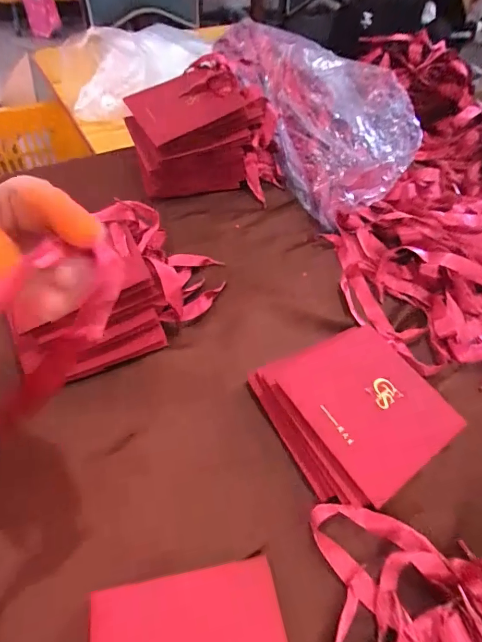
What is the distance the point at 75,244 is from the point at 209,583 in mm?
281

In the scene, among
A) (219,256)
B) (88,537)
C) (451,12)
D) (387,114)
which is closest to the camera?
(88,537)

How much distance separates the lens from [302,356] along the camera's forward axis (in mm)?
416

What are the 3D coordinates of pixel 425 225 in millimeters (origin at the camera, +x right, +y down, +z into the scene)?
(246, -128, 524)

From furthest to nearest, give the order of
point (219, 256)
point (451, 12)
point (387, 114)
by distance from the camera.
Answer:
point (451, 12), point (387, 114), point (219, 256)

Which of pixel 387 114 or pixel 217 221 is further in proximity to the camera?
pixel 387 114

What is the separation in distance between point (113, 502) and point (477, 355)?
0.418m

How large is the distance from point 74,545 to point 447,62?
89.2cm

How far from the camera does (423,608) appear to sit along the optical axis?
0.311 metres

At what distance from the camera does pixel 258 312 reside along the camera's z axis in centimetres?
48.1

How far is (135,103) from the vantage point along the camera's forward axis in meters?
0.604

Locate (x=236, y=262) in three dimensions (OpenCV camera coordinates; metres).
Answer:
(-0.006, -0.078, 0.528)

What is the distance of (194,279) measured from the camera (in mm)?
496

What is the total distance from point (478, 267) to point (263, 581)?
0.422 m

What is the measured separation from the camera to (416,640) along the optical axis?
0.296m

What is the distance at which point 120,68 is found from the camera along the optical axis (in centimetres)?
77.3

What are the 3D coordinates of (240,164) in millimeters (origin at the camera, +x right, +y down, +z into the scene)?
(-1, -230, 578)

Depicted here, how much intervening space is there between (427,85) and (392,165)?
0.245 metres

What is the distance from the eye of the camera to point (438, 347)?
0.459 metres

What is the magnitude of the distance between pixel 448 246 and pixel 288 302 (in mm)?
227

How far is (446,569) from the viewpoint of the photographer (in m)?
0.323

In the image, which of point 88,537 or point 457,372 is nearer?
point 88,537

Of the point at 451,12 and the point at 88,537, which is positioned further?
the point at 451,12
